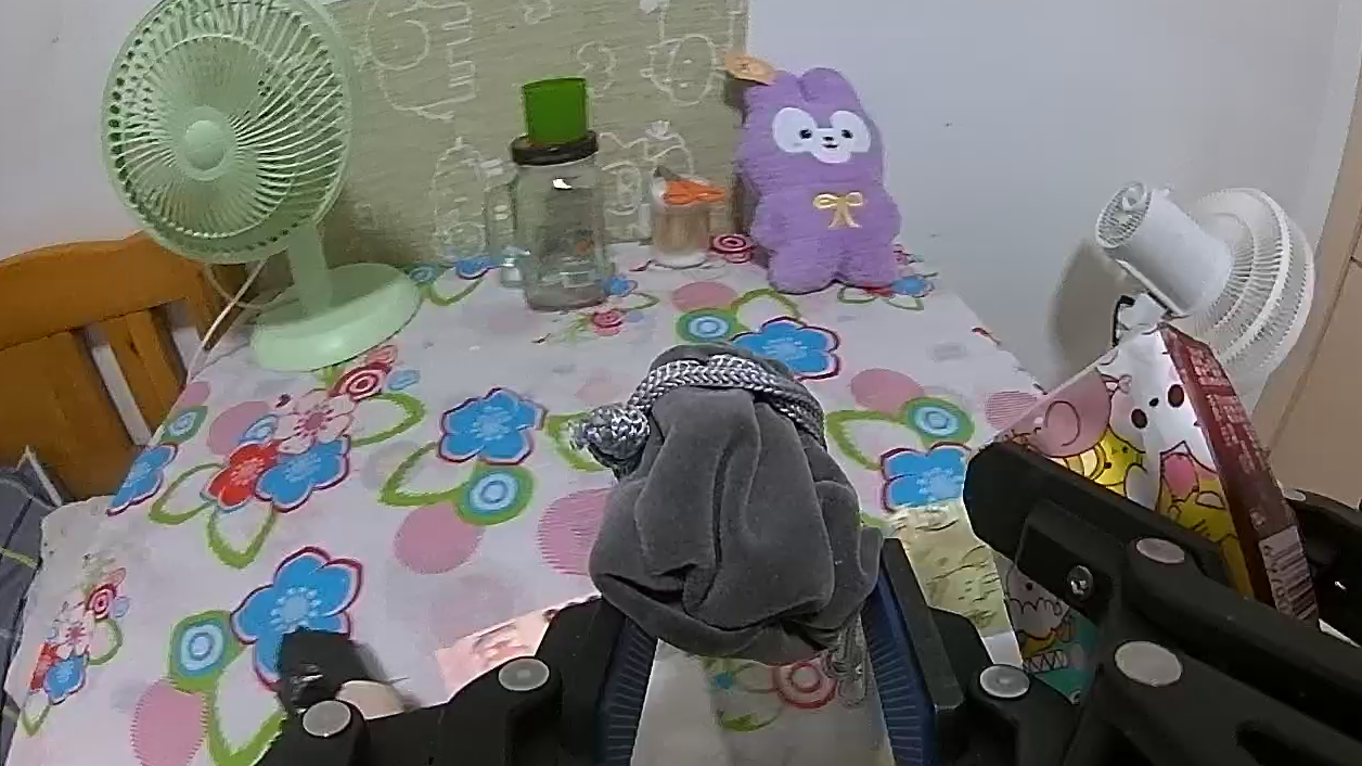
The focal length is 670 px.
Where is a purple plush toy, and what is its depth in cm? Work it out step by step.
Pixel: (825, 219)
Opposite edges: (757, 193), (882, 170)
Size in pixels = sqrt((882 - 757)**2 + (193 - 170)**2) = 127 px
Actual size ~ 11.4 cm
Distance = focal length * actual size / size in pixels = 670 * 11.4 / 127 = 60.1 cm
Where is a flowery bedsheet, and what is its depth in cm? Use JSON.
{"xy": [403, 499], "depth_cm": 35.0}
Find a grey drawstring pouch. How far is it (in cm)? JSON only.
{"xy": [735, 548], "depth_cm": 9.1}
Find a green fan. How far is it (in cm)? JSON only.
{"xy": [229, 92], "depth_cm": 29.7}
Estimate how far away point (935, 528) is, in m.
0.22
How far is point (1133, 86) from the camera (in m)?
0.69
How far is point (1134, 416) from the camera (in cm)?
9.1
